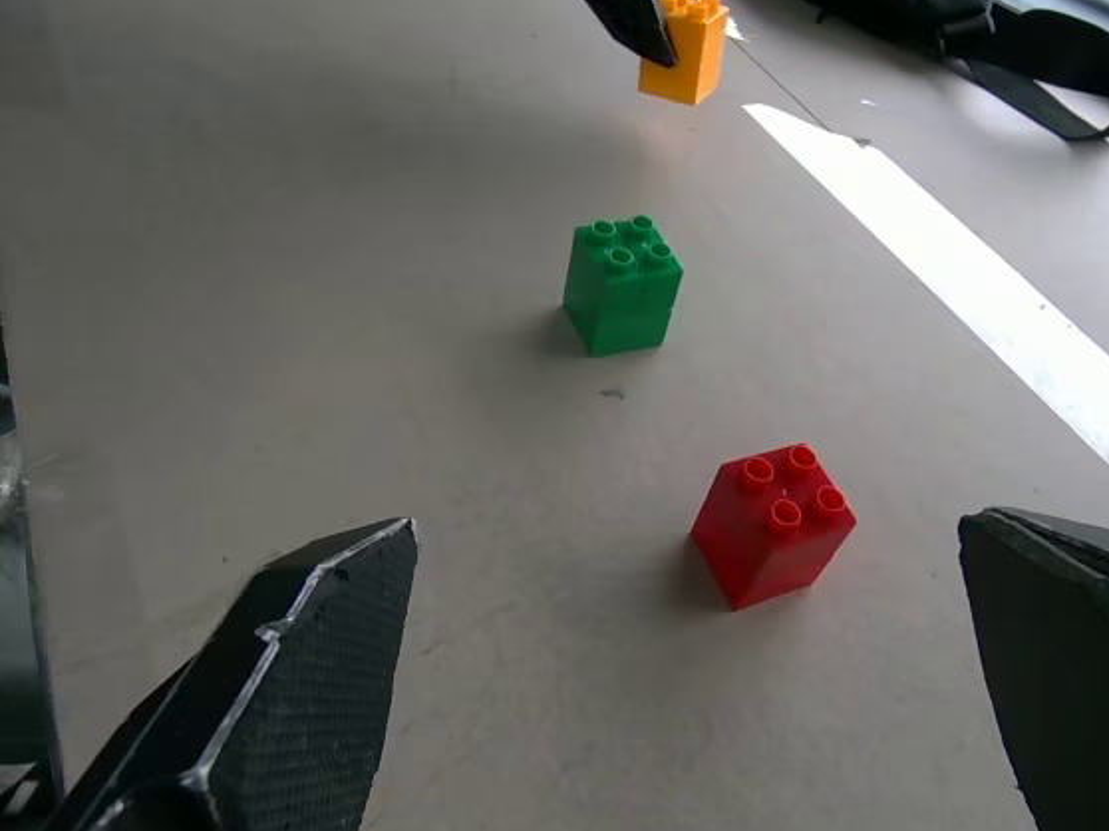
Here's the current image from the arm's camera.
the green cube seen at [625, 275] grip opening (mm) ... 40
